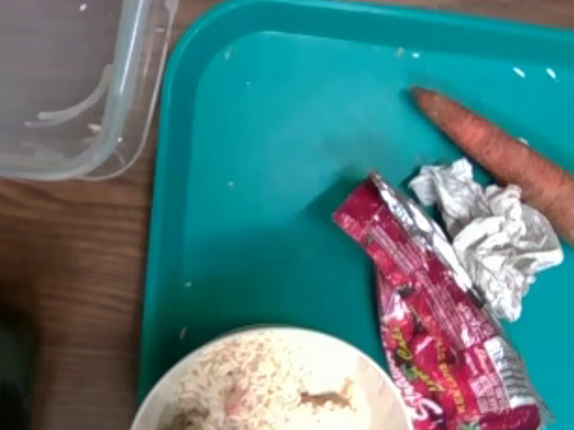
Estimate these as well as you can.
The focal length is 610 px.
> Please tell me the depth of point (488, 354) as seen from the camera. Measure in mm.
259 mm
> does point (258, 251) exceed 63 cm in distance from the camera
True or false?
false
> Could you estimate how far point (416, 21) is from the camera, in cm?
27.4 cm
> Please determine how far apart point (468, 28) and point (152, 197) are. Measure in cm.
16.6 cm
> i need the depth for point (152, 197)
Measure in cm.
28.2 cm
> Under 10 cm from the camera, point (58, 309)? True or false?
false
